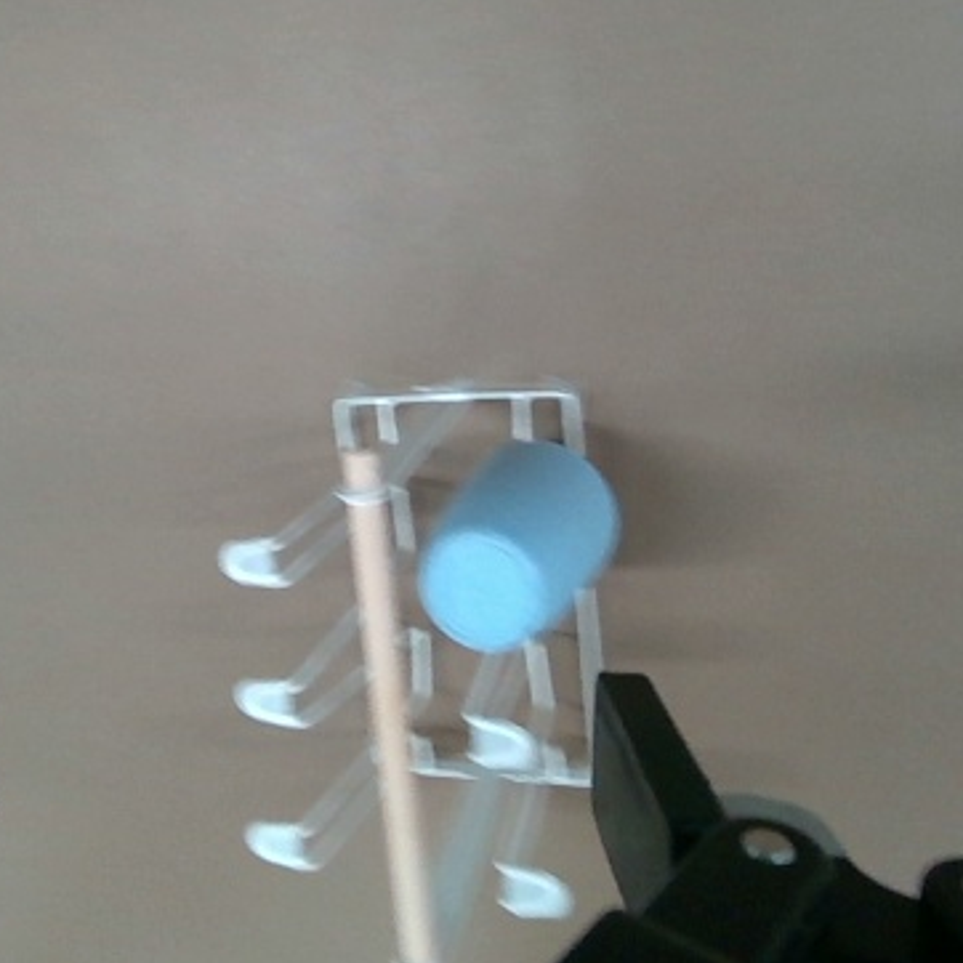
<question>How far does the dowel sit to either side of the jaws? Answer in millimetres.</question>
<answer>right by 24 millimetres</answer>
<question>How far does the rack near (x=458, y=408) sit to either side of the jaws? Answer in millimetres.</question>
<answer>right by 68 millimetres</answer>
<question>How far does the cup sit to either side of the jaws? Answer in millimetres.</question>
<answer>right by 77 millimetres</answer>
<question>The rack is how far from the camera? Answer in millimetres.</question>
<answer>around 579 millimetres</answer>
<question>What vertical jog, in the gripper frame, puts the fingertips in line with the dowel? Answer in millimetres.</question>
<answer>down by 136 millimetres</answer>
<question>How much more must the gripper move forward for its fingers to be level with the dowel? Answer in millimetres.</question>
<answer>around 256 millimetres</answer>
